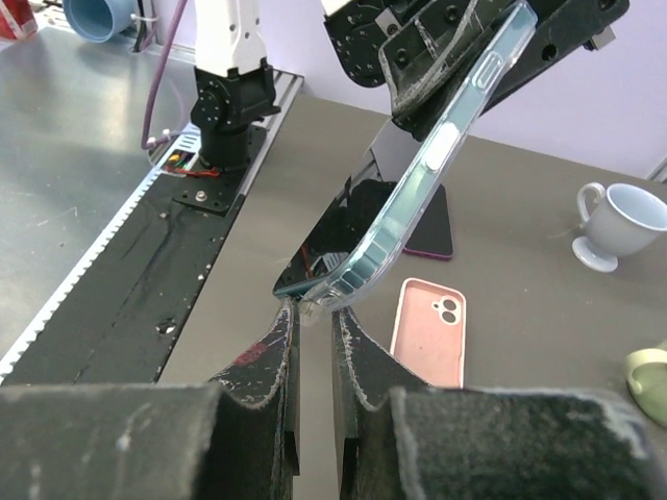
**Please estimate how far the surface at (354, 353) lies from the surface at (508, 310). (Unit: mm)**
445

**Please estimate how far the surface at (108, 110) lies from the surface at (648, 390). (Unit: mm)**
767

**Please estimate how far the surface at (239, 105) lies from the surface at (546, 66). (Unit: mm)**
346

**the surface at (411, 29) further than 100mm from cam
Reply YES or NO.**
YES

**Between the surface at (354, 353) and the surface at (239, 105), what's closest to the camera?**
surface at (354, 353)

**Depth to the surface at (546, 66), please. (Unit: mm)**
187

